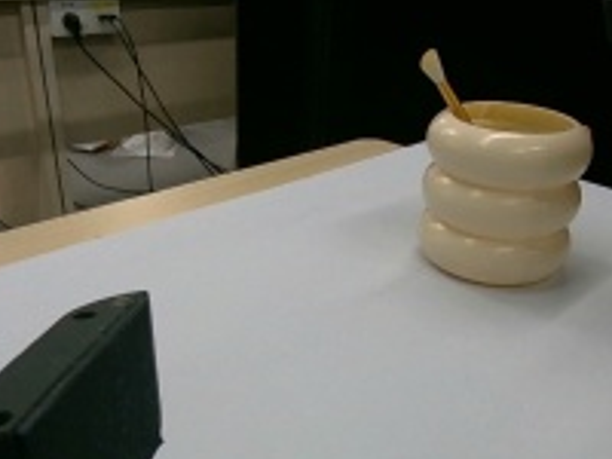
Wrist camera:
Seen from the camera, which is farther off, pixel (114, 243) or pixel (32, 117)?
Pixel (32, 117)
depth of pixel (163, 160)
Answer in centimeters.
200.1 centimetres
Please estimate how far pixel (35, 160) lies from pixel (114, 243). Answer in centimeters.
136.0 centimetres
